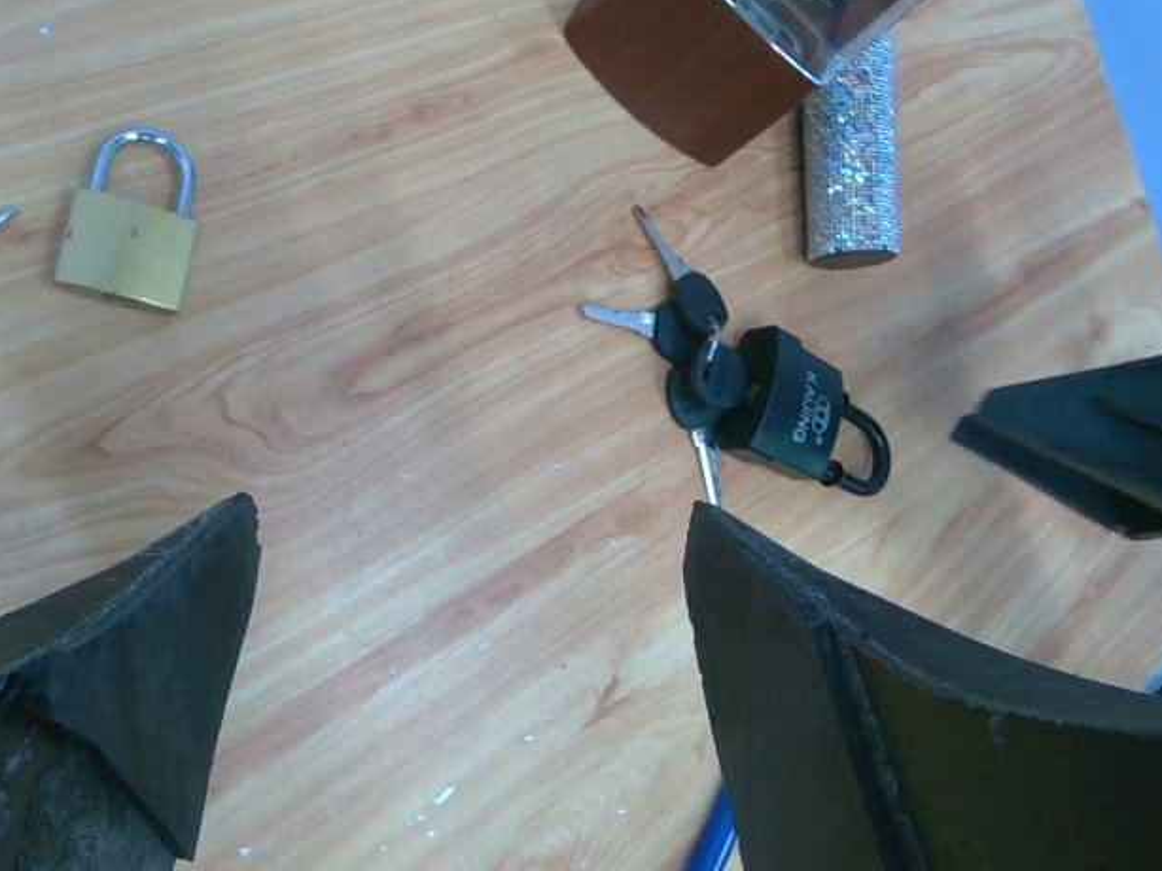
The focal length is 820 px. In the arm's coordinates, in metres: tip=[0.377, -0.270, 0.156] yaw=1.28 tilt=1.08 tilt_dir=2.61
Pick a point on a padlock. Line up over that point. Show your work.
Padlock: at (125, 241)
Going straight down, the gripper lands at: (299, 528)
Offset right in the picture ≈ -0.062 m
Offset up in the picture ≈ 0.087 m
Picture right, in the arm's axes = (cos(yaw), sin(yaw)) = (cos(1.28), sin(1.28)) = (0.287, 0.958)
Picture up, in the arm's axes = (-sin(yaw), cos(yaw)) = (-0.958, 0.287)
Move = offset right × picture right + offset up × picture up = -0.062 × (0.287, 0.958) + 0.087 × (-0.958, 0.287) = (-0.101, -0.034) m
Target = tip + move = (0.377, -0.270) + (-0.101, -0.034) = (0.276, -0.304) m
Distance to move = √((-0.101)² + (-0.034)²) = 0.107 m
Lined up to begin with (within 0.02 m)? 0.107 ≥ 0.02, so no
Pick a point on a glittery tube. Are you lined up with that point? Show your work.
Glittery tube: at (850, 112)
Going straight down, the gripper lands at: (299, 528)
Offset right in the picture ≈ 0.231 m
Offset up in the picture ≈ 0.189 m
Picture right, in the arm's axes = (cos(yaw), sin(yaw)) = (cos(1.28), sin(1.28)) = (0.287, 0.958)
Picture up, in the arm's axes = (-sin(yaw), cos(yaw)) = (-0.958, 0.287)
Move = offset right × picture right + offset up × picture up = 0.231 × (0.287, 0.958) + 0.189 × (-0.958, 0.287) = (-0.115, 0.276) m
Target = tip + move = (0.377, -0.270) + (-0.115, 0.276) = (0.262, 0.006) m
Distance to move = √((-0.115)² + 0.276²) = 0.299 m
Lined up (within 0.02 m)? 0.299 ≥ 0.02, so no
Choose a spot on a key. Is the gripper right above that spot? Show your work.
Key: at (655, 322)
Going straight down, the gripper lands at: (299, 528)
Offset right in the picture ≈ 0.145 m
Offset up in the picture ≈ 0.088 m
Picture right, in the arm's axes = (cos(yaw), sin(yaw)) = (cos(1.28), sin(1.28)) = (0.287, 0.958)
Picture up, in the arm's axes = (-sin(yaw), cos(yaw)) = (-0.958, 0.287)
Move = offset right × picture right + offset up × picture up = 0.145 × (0.287, 0.958) + 0.088 × (-0.958, 0.287) = (-0.043, 0.164) m
Target = tip + move = (0.377, -0.270) + (-0.043, 0.164) = (0.334, -0.106) m
Distance to move = √((-0.043)² + 0.164²) = 0.170 m
Lined up (within 0.02 m)? 0.170 ≥ 0.02, so no
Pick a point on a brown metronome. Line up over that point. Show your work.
Brown metronome: at (706, 38)
Going straight down, the gripper lands at: (299, 528)
Offset right in the picture ≈ 0.134 m
Offset up in the picture ≈ 0.186 m
Picture right, in the arm's axes = (cos(yaw), sin(yaw)) = (cos(1.28), sin(1.28)) = (0.287, 0.958)
Picture up, in the arm's axes = (-sin(yaw), cos(yaw)) = (-0.958, 0.287)
Move = offset right × picture right + offset up × picture up = 0.134 × (0.287, 0.958) + 0.186 × (-0.958, 0.287) = (-0.140, 0.182) m
Target = tip + move = (0.377, -0.270) + (-0.140, 0.182) = (0.237, -0.088) m
Distance to move = √((-0.140)² + 0.182²) = 0.230 m
Lined up to begin with (within 0.02 m)? 0.230 ≥ 0.02, so no
